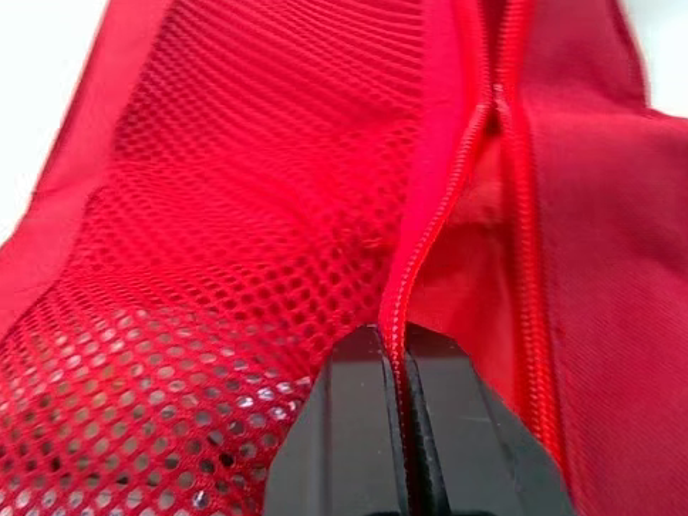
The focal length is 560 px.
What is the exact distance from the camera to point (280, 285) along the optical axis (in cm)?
11.4

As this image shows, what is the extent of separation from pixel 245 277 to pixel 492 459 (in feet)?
0.225

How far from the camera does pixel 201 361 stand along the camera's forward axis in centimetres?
10.3

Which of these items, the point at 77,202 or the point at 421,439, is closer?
the point at 421,439

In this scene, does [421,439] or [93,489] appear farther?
[93,489]

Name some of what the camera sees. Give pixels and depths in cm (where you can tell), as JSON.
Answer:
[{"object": "mesh panel", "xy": [233, 232]}, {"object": "zip", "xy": [447, 201], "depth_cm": 10.6}]

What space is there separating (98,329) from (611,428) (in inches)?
3.83

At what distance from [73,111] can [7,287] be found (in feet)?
0.224

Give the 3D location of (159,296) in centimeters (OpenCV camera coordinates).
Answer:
(-3.9, 0.8, 11.6)

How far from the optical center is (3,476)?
0.097 meters

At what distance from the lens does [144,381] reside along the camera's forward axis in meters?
0.101

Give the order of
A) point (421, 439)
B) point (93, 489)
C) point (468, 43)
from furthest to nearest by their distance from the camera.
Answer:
point (468, 43) > point (93, 489) > point (421, 439)

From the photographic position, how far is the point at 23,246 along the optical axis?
0.143 metres

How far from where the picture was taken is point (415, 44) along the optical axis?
5.58 inches

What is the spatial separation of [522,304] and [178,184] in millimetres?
91

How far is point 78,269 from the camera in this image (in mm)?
129

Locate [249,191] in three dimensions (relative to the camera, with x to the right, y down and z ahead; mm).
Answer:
(-23, -16, 136)

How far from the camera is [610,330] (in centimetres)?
9.8
